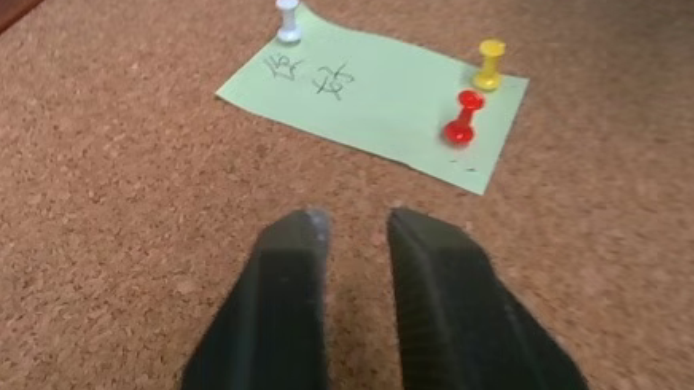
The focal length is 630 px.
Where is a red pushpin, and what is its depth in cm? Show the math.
Position in the image: (457, 131)
Edge pixels: (453, 144), (476, 93)
Size in pixels = √((476 − 453)² + (144 − 93)²) = 56 px
Real size ≈ 1.4 cm
Distance from the camera = focal length × real size / size in pixels = 630 × 1.4 / 56 = 15.8 cm
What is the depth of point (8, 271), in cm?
13.0
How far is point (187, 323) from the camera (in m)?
0.123
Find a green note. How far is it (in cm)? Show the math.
Position in the image: (376, 94)
Edge pixels: (261, 49), (505, 137)
Size in pixels = √((505 − 261)² + (137 − 49)²) = 259 px
Real size ≈ 7.4 cm
Distance from the camera = focal length × real size / size in pixels = 630 × 7.4 / 259 = 18.0 cm
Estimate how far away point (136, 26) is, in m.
0.196
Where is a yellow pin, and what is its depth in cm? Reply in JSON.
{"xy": [489, 62], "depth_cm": 16.9}
